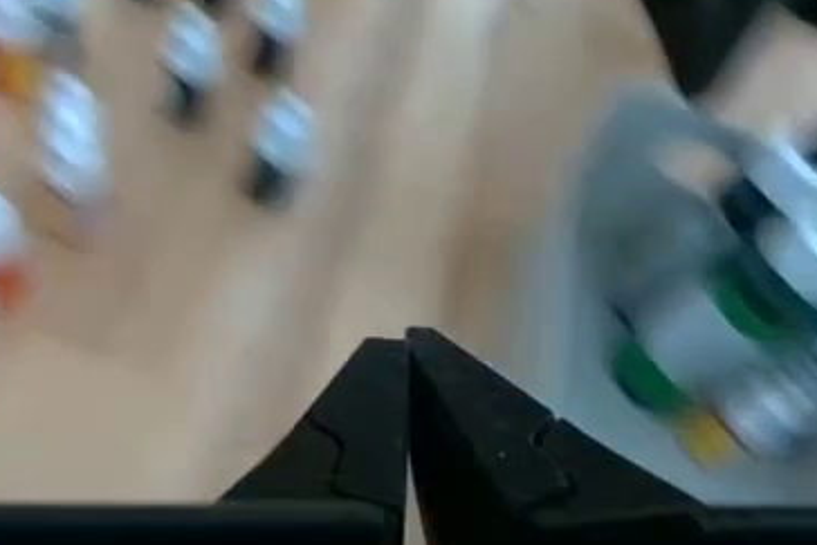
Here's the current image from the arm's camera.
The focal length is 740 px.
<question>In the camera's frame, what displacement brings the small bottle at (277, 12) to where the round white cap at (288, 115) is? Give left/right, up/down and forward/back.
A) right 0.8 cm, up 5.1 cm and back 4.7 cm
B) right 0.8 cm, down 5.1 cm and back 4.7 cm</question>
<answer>B</answer>
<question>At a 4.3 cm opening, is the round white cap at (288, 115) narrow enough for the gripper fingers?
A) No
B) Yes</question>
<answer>B</answer>
